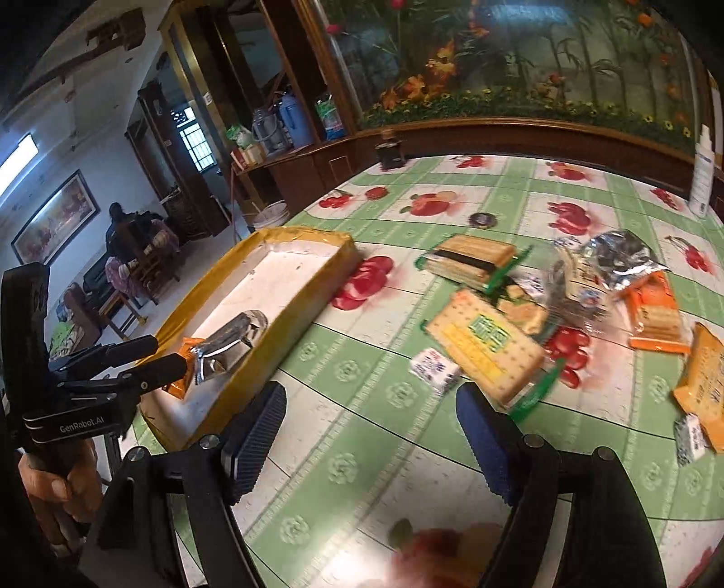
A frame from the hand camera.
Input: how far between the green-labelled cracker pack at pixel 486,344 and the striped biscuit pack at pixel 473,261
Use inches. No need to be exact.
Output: 3 inches
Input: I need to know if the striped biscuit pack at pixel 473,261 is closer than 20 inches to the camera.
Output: Yes
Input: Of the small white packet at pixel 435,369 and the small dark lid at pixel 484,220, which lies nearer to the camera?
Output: The small white packet
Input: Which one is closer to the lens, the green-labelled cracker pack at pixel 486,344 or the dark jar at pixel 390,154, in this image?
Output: The green-labelled cracker pack
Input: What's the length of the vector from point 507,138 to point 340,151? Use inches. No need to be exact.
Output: 34 inches
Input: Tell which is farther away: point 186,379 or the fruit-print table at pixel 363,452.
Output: Point 186,379
